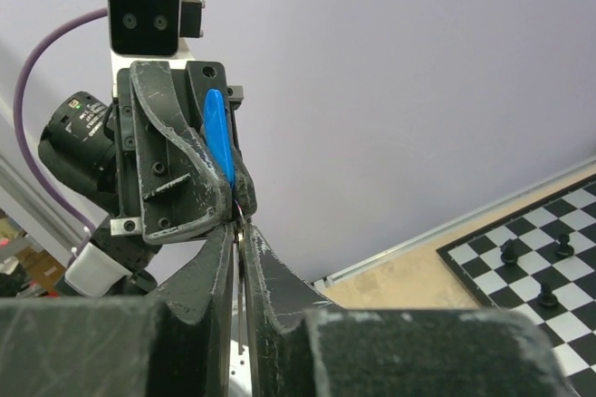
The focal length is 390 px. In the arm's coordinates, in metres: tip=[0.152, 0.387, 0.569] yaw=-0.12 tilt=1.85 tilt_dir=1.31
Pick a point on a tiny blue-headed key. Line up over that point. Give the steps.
Tiny blue-headed key: at (214, 111)
Spot straight below the gripper: (236, 254)
Gap right in the picture ≈ 0.012 m (measured parallel to the ground, though from here the point appears left of the landing spot)
Gap up in the picture ≈ 0.038 m
Picture right, in the arm's axes = (cos(yaw), sin(yaw)) = (cos(-0.12), sin(-0.12)) = (0.993, -0.120)
Picture up, in the arm's axes = (-sin(yaw), cos(yaw)) = (0.120, 0.993)
Move = gap right × picture right + gap up × picture up = 0.012 × (0.993, -0.120) + 0.038 × (0.120, 0.993) = (0.016, 0.036) m
New position = tip + move = (0.152, 0.387) + (0.016, 0.036) = (0.168, 0.423) m
Length of the move = √(0.016² + 0.036²) = 0.039 m
Lined up before the move (within 0.02 m)? 0.039 ≥ 0.02, so no
